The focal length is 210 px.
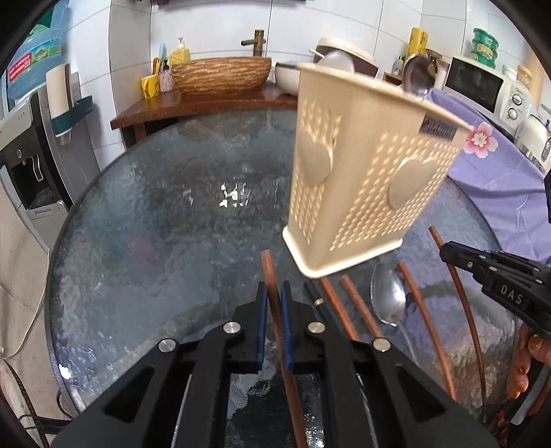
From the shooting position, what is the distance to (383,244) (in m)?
0.196

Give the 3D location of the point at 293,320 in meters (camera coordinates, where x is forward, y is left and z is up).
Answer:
(0.084, -0.008, -0.037)

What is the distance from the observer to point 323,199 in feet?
0.414

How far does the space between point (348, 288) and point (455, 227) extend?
0.262 metres

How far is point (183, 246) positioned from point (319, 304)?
13.8 cm

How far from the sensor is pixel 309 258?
0.173m

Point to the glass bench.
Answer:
[155, 206]

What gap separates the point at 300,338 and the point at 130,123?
31.54 inches

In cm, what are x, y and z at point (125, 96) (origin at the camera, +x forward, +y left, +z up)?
(55.1, 60.1, 54.8)

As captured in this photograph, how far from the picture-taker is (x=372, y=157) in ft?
0.311

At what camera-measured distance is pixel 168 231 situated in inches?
8.09

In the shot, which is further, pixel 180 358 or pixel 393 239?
pixel 393 239

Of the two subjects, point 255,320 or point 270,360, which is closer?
point 255,320

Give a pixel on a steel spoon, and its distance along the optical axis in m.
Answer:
(387, 296), 0.154 m

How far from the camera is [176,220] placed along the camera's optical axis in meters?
0.217

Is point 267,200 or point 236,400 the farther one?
point 267,200

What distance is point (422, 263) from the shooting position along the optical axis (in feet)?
0.665

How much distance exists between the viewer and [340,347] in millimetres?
65

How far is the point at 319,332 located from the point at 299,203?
0.110m
